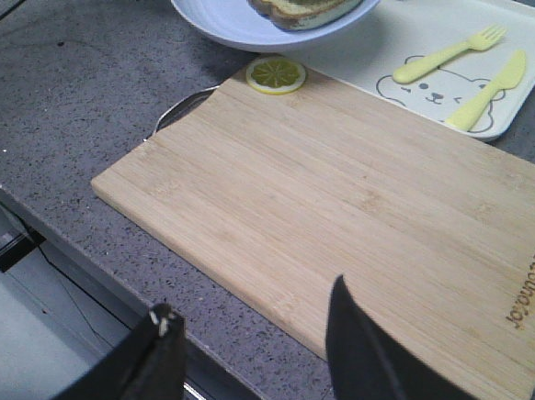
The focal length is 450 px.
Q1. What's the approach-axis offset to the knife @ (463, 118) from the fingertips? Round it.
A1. about 0.33 meters

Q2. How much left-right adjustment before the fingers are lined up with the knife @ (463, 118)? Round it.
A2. right 0.20 meters

